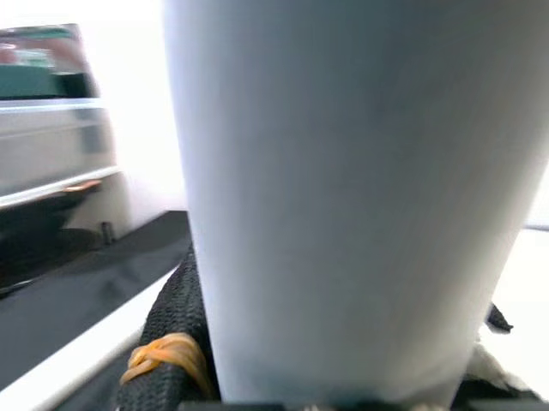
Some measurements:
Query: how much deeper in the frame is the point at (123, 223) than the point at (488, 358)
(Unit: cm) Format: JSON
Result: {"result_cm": 60.1}
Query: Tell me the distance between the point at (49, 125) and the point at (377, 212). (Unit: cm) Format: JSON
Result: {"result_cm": 59.1}
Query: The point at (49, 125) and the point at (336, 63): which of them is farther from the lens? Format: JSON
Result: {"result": "point at (49, 125)"}
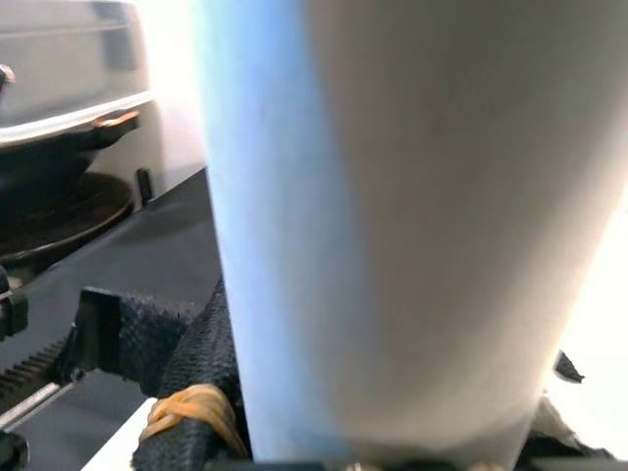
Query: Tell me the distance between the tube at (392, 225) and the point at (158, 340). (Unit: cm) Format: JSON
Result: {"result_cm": 6.3}
